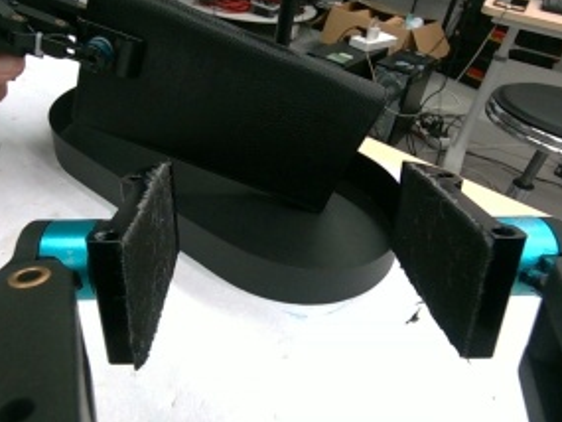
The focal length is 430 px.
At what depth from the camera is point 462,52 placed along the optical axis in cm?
246.7

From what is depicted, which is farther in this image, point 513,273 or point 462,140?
point 462,140

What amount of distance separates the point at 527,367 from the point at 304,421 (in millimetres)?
142

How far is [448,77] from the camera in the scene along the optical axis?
2520 mm

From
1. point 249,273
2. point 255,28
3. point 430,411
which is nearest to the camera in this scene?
point 430,411

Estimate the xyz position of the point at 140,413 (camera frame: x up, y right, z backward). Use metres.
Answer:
(-0.090, -0.062, -0.184)

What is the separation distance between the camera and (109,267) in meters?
0.07

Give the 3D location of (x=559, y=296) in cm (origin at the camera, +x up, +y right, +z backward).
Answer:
(-1.3, 4.2, -6.8)

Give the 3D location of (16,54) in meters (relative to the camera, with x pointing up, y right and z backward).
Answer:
(0.086, -0.145, -0.226)

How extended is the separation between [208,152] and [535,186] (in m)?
1.83

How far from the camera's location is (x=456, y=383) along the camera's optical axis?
22.6 cm

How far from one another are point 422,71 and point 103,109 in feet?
5.36

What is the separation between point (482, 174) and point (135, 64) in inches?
69.86

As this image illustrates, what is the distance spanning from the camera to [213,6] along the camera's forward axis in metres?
2.76

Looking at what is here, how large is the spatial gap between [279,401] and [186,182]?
0.599ft

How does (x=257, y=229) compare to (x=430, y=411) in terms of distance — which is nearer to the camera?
(x=430, y=411)

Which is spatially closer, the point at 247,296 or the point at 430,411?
the point at 430,411

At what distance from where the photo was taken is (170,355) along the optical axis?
0.685ft

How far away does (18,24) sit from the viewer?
21.5 centimetres

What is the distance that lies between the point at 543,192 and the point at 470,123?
0.41m

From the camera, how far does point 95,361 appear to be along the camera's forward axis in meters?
0.20

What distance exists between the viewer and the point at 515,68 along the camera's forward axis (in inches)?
60.01

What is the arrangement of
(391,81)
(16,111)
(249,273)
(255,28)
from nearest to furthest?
(249,273) < (16,111) < (391,81) < (255,28)
